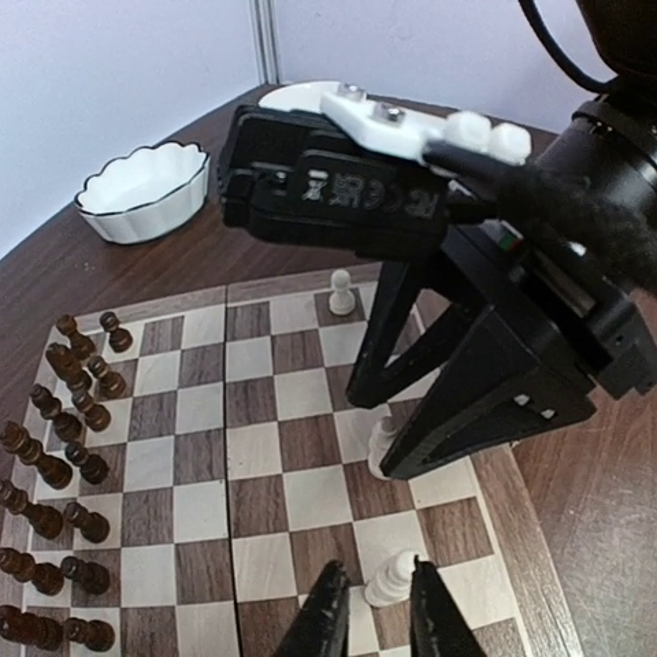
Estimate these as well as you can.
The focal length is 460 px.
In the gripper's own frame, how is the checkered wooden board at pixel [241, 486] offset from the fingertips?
6.9 cm to the left; 6.5 cm down; 10.0 cm forward

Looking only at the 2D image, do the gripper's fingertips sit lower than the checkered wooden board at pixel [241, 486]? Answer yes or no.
Yes

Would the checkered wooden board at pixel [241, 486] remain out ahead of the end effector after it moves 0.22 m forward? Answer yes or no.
No

